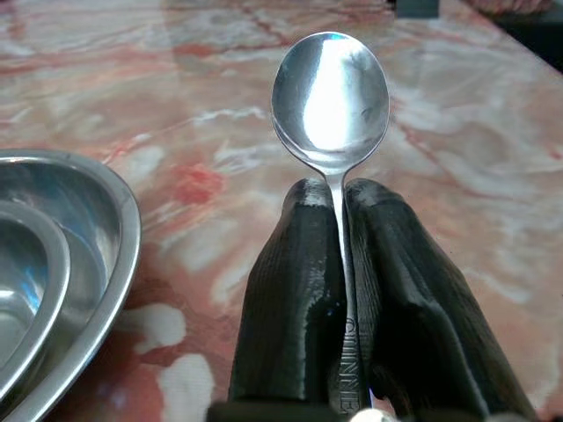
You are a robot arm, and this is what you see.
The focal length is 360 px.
Input: Say which is nearer to the lens: the spot at pixel (550, 246) or the shiny steel spoon @ (331, 91).
Output: The shiny steel spoon @ (331, 91)
Input: Is the spot at pixel (354, 40) nearer to the point the photo was taken from than the spot at pixel (114, 380)?
Output: Yep
Input: Q: distance between the spot at pixel (114, 380) and the shiny steel spoon @ (331, 91)?
Output: Around 14.2cm
Input: Less than 20cm from the camera: is that where the spot at pixel (84, 336) is?
Output: Yep
Input: distance the spot at pixel (503, 77) and the spot at pixel (84, 336)
Output: Around 43.2cm
Input: From where this photo was taken, how far away is the spot at pixel (503, 77)?
Output: Around 37.2cm
Input: Estimate depth: the spot at pixel (515, 139).
Output: Around 28.0cm
